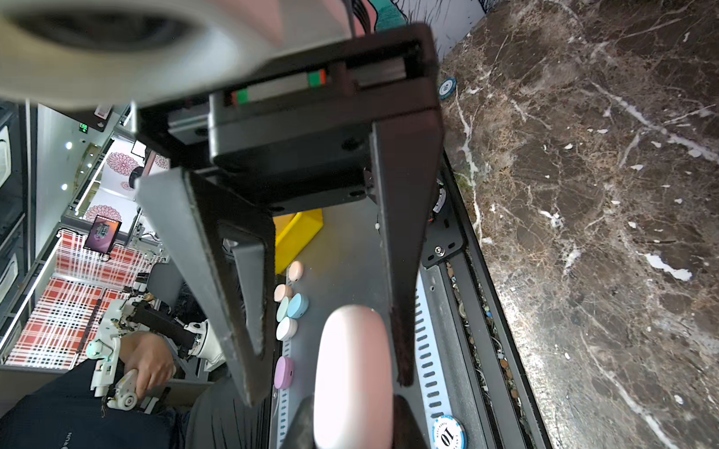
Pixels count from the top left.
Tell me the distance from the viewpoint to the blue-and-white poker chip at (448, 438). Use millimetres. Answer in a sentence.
The range from the camera to the blue-and-white poker chip at (448, 438) is 322 millimetres.

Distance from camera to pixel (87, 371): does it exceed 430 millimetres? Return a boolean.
true

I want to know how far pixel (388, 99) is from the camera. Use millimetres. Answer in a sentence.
Measured from the camera, pixel (388, 99) is 92 millimetres away.

